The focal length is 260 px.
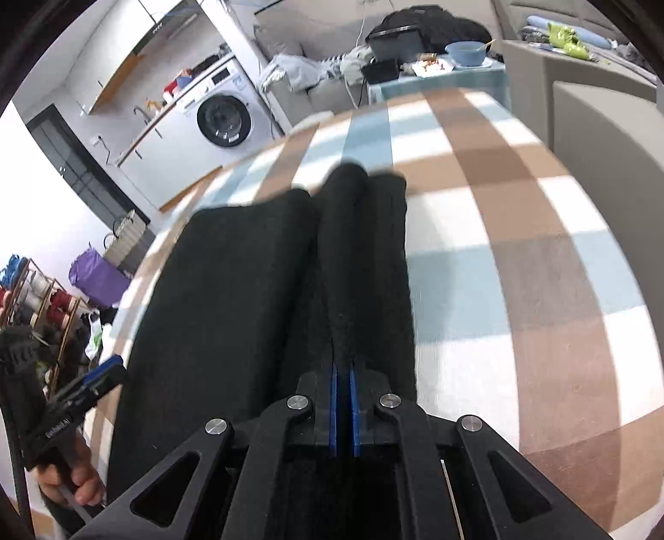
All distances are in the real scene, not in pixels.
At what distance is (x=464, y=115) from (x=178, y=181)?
2.90 metres

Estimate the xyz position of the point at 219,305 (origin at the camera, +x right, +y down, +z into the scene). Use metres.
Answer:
(-0.081, 0.025, 0.177)

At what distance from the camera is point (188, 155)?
2102mm

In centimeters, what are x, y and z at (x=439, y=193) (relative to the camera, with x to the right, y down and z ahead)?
(8.8, -6.4, 19.9)

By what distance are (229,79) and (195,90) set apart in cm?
33.1

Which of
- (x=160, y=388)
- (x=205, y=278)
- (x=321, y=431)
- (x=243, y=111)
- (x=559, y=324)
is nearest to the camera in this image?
(x=321, y=431)

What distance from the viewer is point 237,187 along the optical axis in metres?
0.40

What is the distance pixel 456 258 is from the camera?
0.16 metres

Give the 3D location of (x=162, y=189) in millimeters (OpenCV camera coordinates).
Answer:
(-1949, -953, 2463)

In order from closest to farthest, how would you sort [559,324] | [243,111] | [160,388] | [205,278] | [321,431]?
[321,431]
[559,324]
[160,388]
[205,278]
[243,111]

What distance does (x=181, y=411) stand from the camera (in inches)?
5.25

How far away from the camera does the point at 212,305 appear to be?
179 mm

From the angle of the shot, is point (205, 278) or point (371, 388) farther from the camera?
point (205, 278)

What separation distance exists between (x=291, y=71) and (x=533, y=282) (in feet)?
5.78

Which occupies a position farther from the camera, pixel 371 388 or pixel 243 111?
pixel 243 111

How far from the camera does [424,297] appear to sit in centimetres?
15.1

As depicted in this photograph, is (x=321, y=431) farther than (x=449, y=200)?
No

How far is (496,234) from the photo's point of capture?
0.15m

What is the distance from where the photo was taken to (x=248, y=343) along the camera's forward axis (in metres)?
0.15

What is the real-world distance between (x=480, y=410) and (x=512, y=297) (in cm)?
6.5

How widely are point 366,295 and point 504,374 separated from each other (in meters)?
0.09

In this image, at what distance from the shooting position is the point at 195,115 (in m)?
1.74

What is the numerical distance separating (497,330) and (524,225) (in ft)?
0.27
